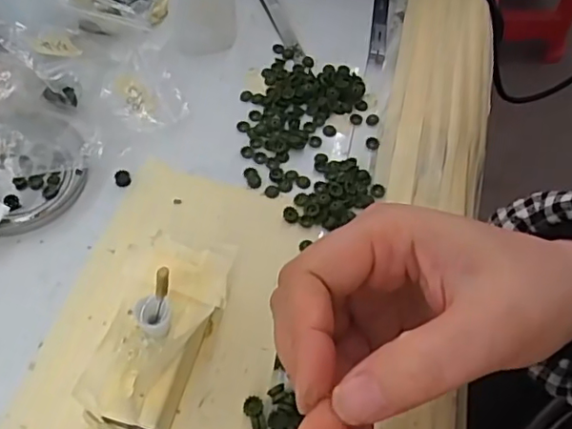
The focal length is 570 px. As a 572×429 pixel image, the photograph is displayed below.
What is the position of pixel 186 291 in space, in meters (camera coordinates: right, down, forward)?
(-0.044, 0.034, 0.258)

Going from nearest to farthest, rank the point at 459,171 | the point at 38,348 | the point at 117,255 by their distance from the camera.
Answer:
1. the point at 38,348
2. the point at 117,255
3. the point at 459,171

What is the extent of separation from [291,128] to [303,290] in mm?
178

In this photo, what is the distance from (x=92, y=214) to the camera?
0.311 m

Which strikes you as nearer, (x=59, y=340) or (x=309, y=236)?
(x=59, y=340)

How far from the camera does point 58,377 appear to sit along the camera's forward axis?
26.8 centimetres

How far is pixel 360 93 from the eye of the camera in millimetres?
369

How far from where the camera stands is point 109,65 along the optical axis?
36.9 centimetres

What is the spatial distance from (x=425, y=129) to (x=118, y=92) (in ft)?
0.642

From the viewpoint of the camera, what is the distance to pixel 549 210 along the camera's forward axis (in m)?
0.268

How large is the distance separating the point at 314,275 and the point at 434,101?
212 millimetres

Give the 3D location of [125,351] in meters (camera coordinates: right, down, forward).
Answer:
(-0.067, 0.056, 0.244)

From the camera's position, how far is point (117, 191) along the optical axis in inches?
12.59

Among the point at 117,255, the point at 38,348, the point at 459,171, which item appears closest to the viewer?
the point at 38,348

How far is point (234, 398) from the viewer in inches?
10.55

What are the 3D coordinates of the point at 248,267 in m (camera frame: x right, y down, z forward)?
(-0.020, 0.027, 0.305)

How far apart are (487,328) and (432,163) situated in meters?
0.179

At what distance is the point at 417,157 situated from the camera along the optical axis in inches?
13.53

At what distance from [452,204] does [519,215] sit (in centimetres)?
6.3

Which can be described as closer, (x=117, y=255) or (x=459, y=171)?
(x=117, y=255)

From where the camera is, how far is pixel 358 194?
0.329 meters

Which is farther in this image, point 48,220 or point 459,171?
point 459,171

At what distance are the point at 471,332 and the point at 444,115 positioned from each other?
214 millimetres
